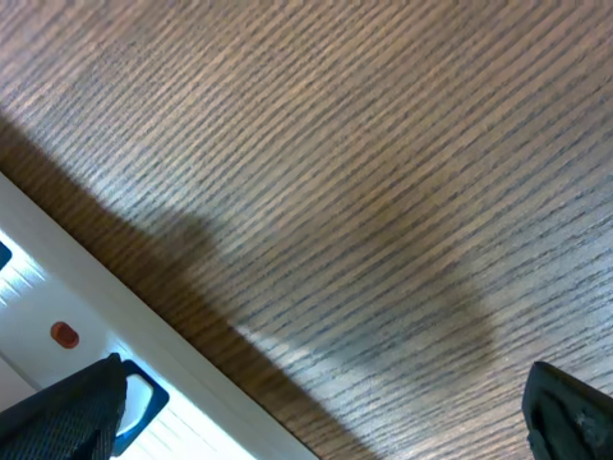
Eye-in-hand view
The depth of the spot at (377, 83) is 99 mm.
The spot at (600, 49) lies at roughly 87 mm from the camera.
As the crow flies, the spot at (296, 260) to the spot at (304, 70) is 48 mm.
